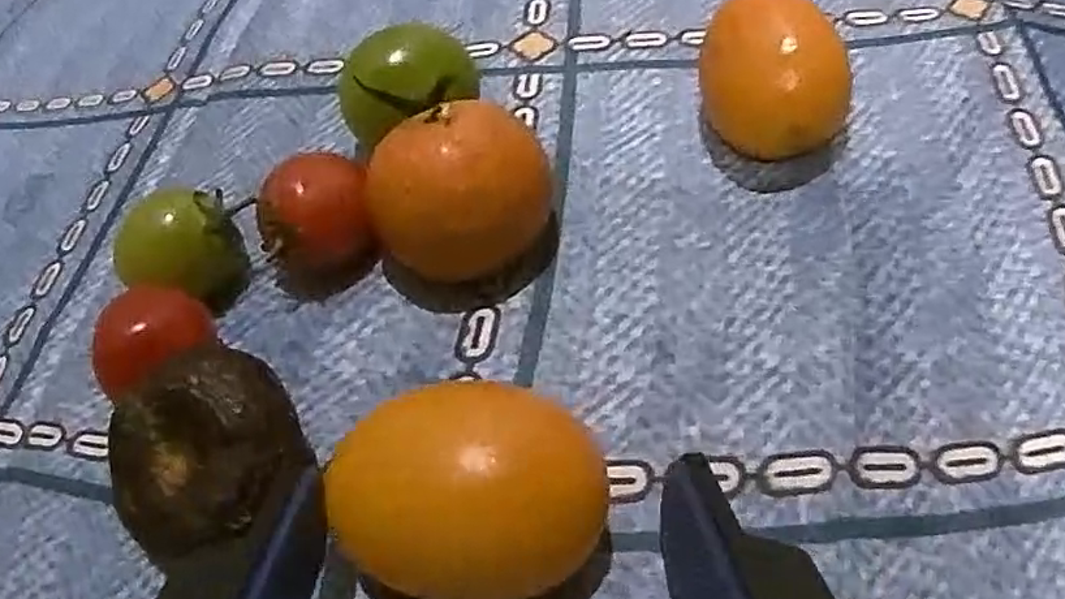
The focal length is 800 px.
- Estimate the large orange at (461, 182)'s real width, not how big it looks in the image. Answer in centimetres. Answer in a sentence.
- To grasp the large orange at (461, 182), the gripper must open about 3.7 cm.
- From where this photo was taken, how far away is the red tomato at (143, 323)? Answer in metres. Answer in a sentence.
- The distance from the camera to the red tomato at (143, 323) is 0.148 m.
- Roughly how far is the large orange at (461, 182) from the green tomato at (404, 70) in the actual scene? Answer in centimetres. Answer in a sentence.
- Taking depth into account, the large orange at (461, 182) and the green tomato at (404, 70) are 4.3 cm apart.
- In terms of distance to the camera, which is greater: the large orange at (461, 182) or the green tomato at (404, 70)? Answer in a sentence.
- Of the large orange at (461, 182) and the green tomato at (404, 70), the one sitting further away is the green tomato.
